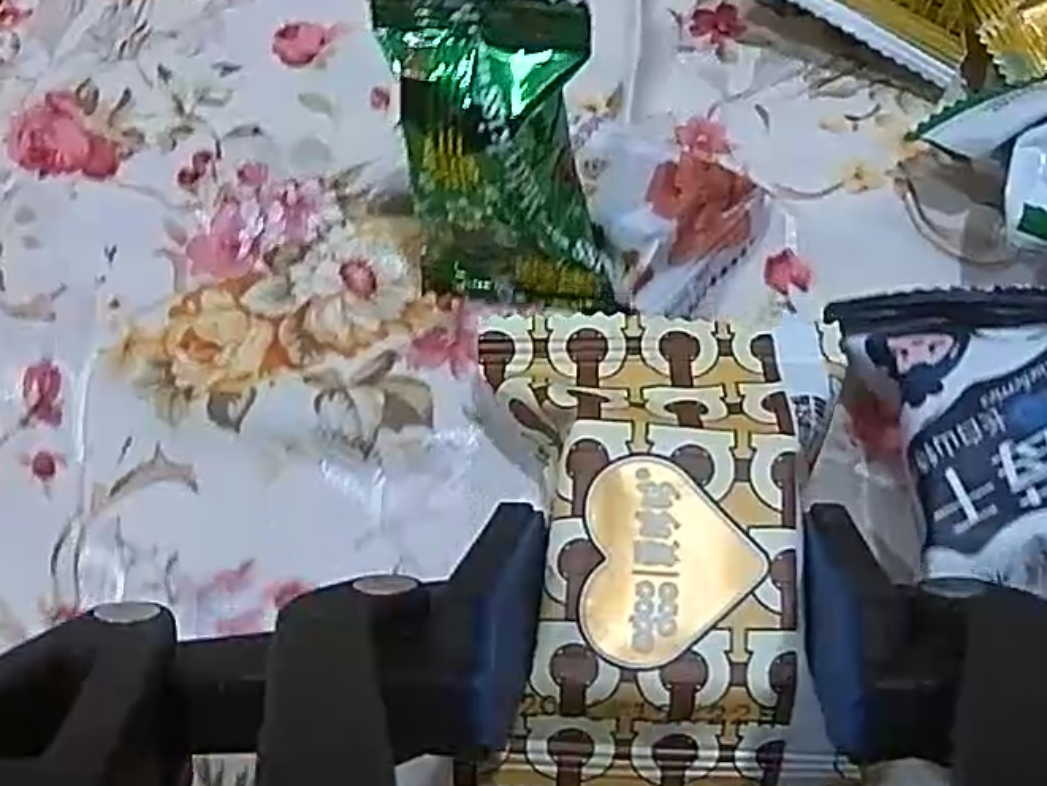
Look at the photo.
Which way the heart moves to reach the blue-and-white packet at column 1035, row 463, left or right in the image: right.
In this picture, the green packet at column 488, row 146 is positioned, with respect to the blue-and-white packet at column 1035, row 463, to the left.
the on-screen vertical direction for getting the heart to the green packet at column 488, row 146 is up
